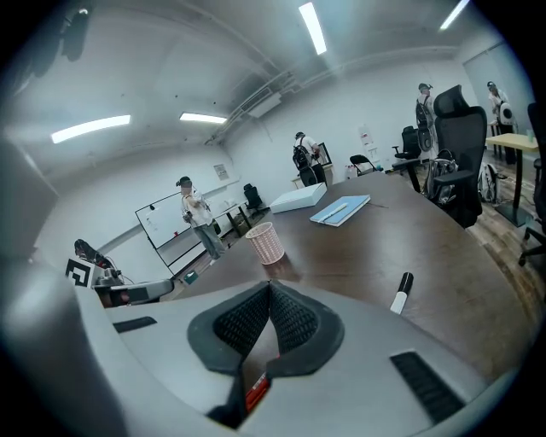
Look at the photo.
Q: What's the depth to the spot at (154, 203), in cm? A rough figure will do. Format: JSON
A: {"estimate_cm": 231}
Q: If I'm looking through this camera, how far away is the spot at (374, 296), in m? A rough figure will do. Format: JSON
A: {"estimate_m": 0.15}
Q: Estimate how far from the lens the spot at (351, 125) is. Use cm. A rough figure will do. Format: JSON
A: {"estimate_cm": 259}
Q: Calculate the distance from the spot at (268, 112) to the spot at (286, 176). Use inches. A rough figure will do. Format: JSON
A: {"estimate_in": 85}
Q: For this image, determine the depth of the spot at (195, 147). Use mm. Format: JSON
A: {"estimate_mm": 3612}
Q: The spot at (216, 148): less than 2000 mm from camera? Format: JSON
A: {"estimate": false}
